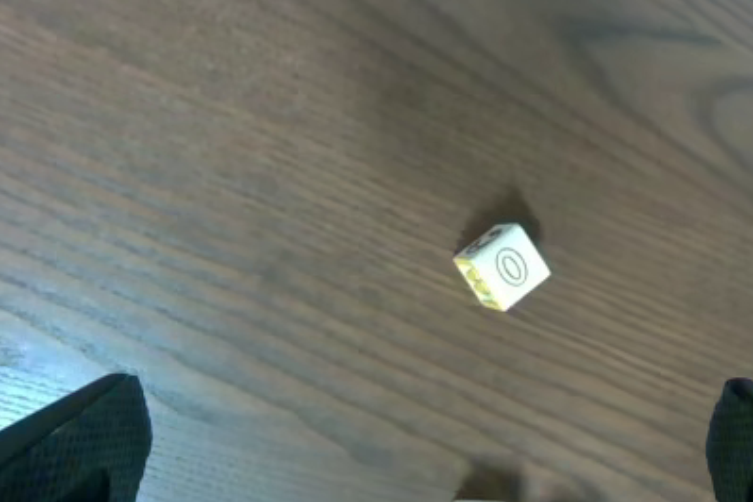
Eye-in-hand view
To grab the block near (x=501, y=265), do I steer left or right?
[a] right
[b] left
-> a
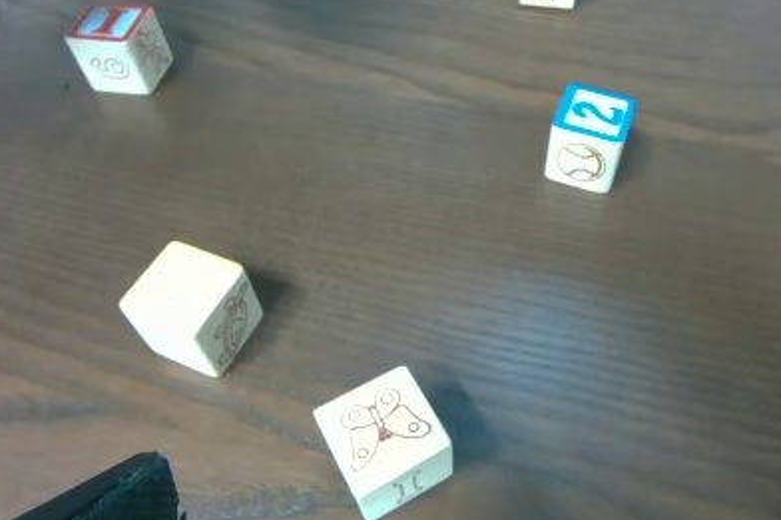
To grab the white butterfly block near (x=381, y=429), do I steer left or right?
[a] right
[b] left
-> b
